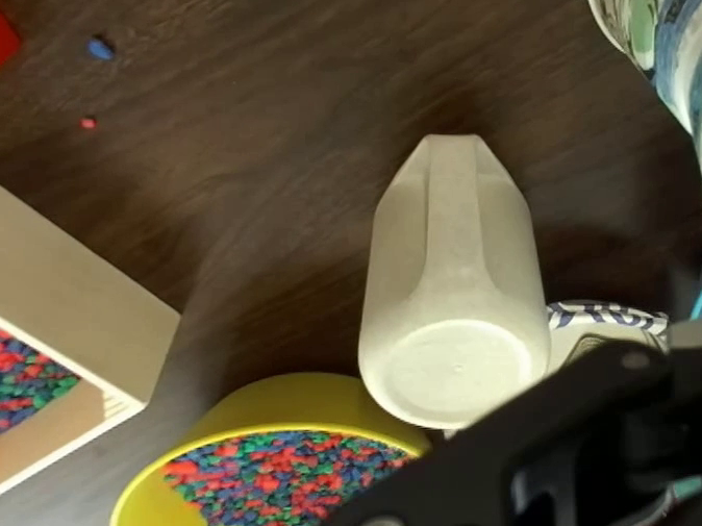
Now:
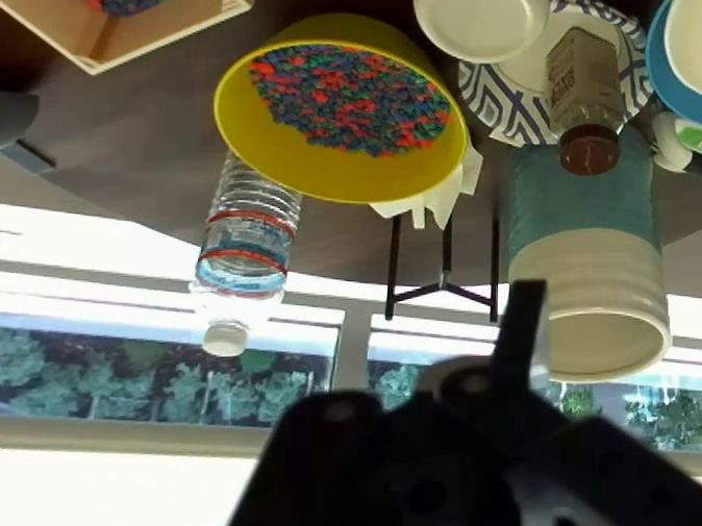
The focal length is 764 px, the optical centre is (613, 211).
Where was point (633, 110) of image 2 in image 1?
hidden
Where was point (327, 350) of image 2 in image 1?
out of view
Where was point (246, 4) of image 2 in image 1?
[138, 404]
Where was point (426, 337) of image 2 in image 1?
out of view
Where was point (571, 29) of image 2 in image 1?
[582, 338]
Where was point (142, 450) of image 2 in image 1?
out of view
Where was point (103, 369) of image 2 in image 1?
out of view
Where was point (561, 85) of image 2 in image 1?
hidden
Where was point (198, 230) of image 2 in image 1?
out of view
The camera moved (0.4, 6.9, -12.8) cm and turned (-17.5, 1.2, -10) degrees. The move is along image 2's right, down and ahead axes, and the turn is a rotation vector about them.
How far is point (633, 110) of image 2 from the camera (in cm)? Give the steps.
In image 1: hidden, so can't triangulate
Estimated depth ≈ 60.5 cm
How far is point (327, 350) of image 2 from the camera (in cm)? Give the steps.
In image 1: out of view, so can't triangulate
Estimated depth ≈ 122.4 cm
